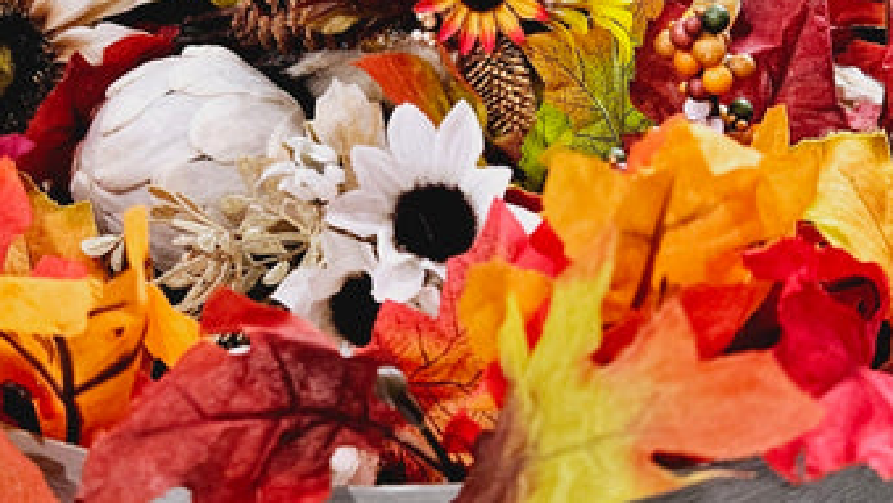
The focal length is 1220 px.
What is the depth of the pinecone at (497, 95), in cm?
40.2
